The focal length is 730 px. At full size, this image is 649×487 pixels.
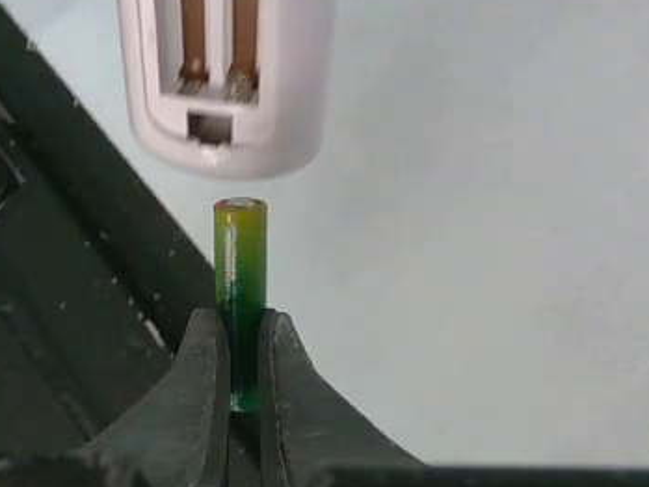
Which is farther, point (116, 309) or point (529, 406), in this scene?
point (116, 309)

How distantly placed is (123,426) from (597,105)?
0.289 m

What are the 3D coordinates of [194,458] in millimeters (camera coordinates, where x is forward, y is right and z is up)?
(76, -14, -23)

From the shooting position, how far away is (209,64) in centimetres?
15.3

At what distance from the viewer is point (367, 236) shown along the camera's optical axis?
1.100 ft

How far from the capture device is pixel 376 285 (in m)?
0.332

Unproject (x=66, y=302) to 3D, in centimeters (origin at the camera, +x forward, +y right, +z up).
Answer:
(35.4, -13.0, -2.9)

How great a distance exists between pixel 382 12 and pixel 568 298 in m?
0.155

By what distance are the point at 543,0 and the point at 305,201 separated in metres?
0.139

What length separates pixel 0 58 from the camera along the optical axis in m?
0.386

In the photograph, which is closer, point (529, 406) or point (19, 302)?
point (529, 406)

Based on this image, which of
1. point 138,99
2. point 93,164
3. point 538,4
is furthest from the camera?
point 93,164

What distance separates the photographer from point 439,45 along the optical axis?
340mm

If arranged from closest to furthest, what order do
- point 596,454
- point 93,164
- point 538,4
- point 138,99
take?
1. point 138,99
2. point 596,454
3. point 538,4
4. point 93,164

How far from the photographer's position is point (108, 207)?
0.364 meters

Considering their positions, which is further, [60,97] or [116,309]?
[60,97]

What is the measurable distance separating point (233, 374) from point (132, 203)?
27.1 centimetres

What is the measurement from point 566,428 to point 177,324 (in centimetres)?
17.9

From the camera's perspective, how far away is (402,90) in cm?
34.0

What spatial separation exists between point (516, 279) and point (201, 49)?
209mm

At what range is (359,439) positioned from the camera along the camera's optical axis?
8.3 cm

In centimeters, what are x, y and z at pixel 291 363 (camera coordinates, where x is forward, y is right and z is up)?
(11.1, -0.5, -1.8)

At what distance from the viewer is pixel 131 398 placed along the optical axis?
34.2 cm
